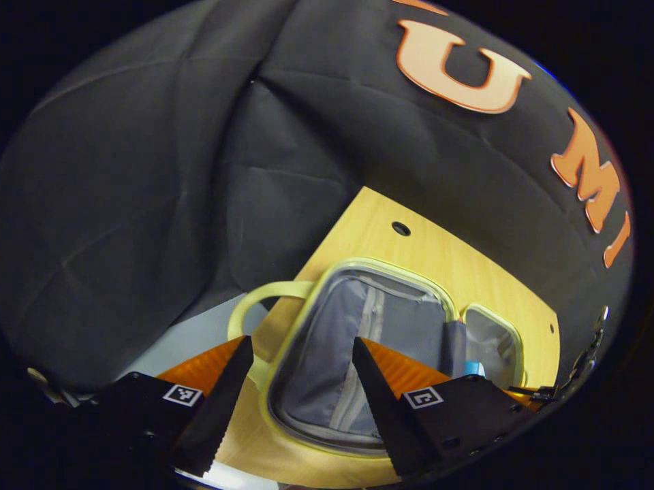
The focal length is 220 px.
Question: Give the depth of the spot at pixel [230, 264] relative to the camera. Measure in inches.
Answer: 34.6

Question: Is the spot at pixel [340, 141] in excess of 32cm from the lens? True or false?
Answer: true

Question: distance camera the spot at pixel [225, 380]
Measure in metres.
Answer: 0.079

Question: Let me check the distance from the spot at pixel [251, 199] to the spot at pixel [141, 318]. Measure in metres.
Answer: 0.713

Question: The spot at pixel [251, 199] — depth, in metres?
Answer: 0.700

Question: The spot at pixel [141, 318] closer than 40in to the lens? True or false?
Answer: true

